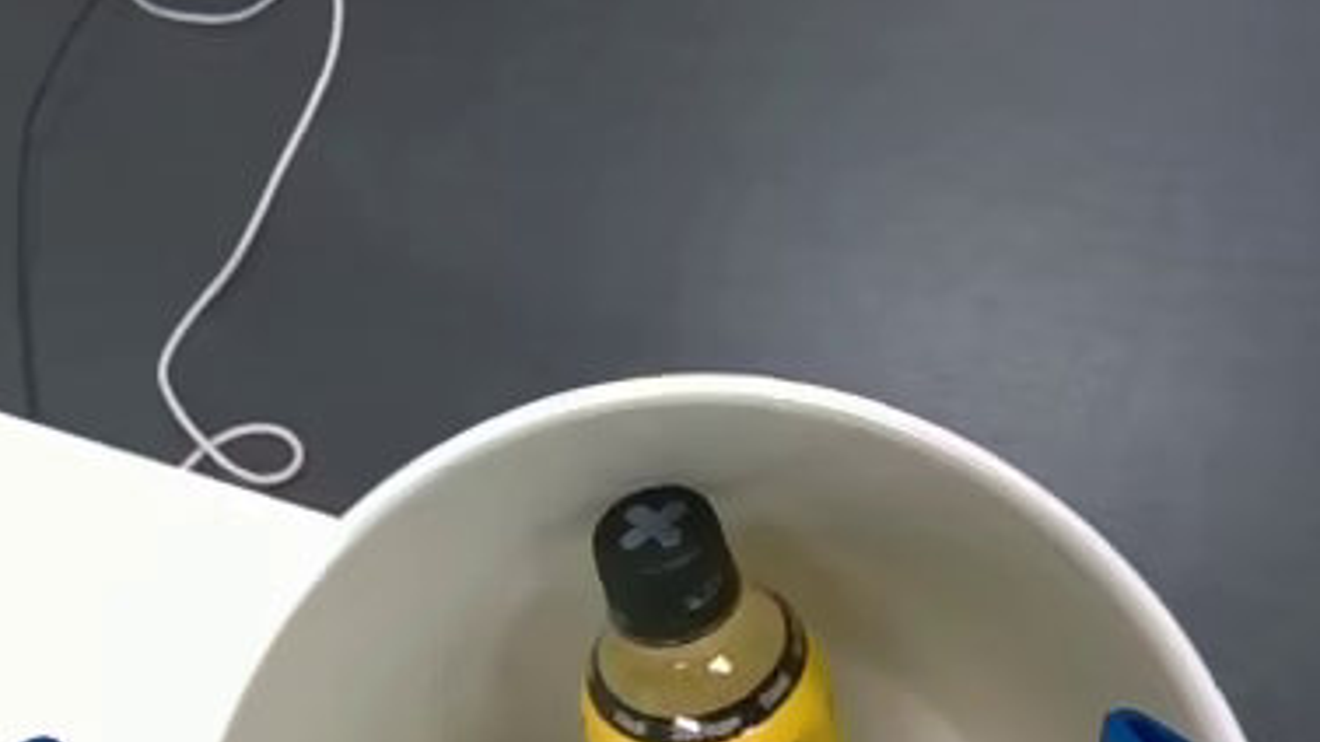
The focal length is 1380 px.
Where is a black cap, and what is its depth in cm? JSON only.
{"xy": [667, 561], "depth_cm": 30.4}
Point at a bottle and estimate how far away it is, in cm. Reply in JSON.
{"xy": [712, 733], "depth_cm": 31.2}
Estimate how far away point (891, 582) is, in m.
0.350
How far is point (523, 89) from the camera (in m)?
1.392
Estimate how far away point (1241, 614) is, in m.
1.091
